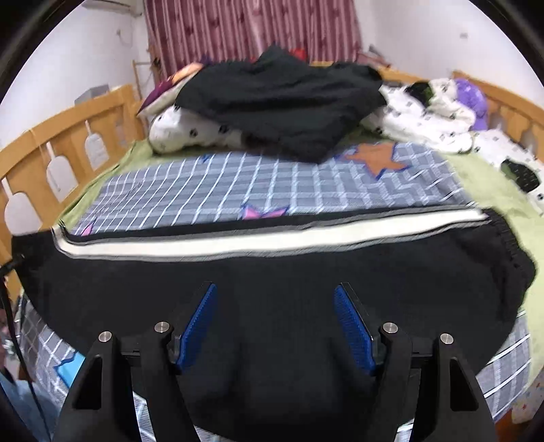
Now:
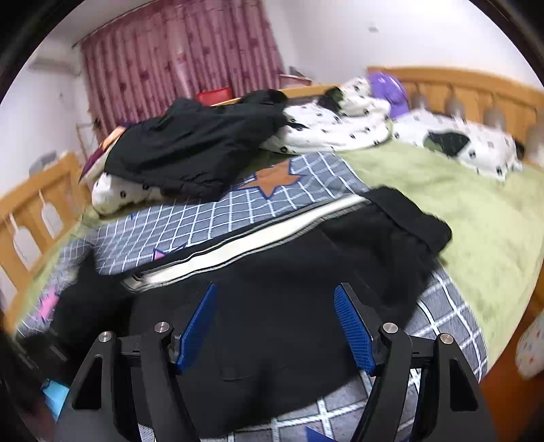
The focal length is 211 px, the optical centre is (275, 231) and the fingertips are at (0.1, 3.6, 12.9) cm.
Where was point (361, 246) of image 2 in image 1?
[483, 265]
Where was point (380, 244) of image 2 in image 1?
[495, 267]
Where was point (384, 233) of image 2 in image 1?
[499, 257]
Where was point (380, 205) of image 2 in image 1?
[498, 228]
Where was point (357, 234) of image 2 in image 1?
[482, 250]
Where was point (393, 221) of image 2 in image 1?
[506, 247]
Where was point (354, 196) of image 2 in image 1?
[476, 210]
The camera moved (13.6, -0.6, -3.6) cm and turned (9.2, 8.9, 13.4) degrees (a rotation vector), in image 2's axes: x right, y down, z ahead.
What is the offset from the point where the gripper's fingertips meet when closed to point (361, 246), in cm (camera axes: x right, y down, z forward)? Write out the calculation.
Match in image 1: (483, 265)
Lens distortion: too large to triangulate
Depth by eye ≈ 23.2 cm
Right of the camera ≈ 10.0 cm
Down from the camera ≈ 1.7 cm
Offset = (right, down, depth) - fingertips = (10.0, 1.7, 23.2) - (0.1, 3.6, 12.9) = (9.9, -1.9, 10.3) cm
Between the fingers? no
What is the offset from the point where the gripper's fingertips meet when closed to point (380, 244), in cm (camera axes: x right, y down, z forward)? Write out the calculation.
Match in image 1: (495, 267)
Lens distortion: too large to triangulate
Depth by eye ≈ 21.6 cm
Right of the camera ≈ 11.8 cm
Down from the camera ≈ 1.4 cm
Offset = (right, down, depth) - fingertips = (11.8, 1.4, 21.6) - (0.1, 3.6, 12.9) = (11.7, -2.2, 8.7) cm
Between the fingers? no
